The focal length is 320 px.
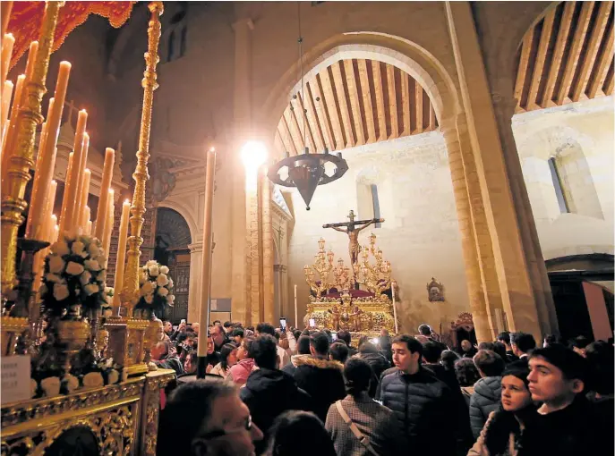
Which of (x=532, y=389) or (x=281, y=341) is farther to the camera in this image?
(x=281, y=341)

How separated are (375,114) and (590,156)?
711cm

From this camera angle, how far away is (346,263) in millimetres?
12188

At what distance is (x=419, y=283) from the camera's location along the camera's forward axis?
11383 millimetres

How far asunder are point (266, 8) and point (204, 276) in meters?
10.1

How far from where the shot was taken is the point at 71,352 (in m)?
1.06

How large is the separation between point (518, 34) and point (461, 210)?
418cm

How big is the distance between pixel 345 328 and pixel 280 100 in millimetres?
5981

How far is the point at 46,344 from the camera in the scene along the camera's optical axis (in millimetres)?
1068

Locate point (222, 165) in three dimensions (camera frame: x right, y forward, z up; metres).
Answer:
(-2.23, 8.46, 1.63)

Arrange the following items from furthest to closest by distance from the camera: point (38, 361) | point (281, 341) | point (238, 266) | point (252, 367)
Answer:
1. point (238, 266)
2. point (281, 341)
3. point (252, 367)
4. point (38, 361)

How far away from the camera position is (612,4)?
762 cm

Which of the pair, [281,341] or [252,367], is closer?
[252,367]

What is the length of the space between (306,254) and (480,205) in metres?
7.55

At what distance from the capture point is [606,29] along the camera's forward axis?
855 cm

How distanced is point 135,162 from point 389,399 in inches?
388

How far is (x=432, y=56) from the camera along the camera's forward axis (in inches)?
293

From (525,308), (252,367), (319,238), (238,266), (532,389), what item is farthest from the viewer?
(319,238)

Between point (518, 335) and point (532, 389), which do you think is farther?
point (518, 335)

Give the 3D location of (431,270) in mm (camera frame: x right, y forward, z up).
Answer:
(4370, 11344, -1493)

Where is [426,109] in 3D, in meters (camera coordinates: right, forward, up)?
(4.33, 11.76, 4.32)

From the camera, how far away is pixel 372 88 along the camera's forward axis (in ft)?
38.0

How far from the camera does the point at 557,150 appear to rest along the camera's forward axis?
36.0 ft
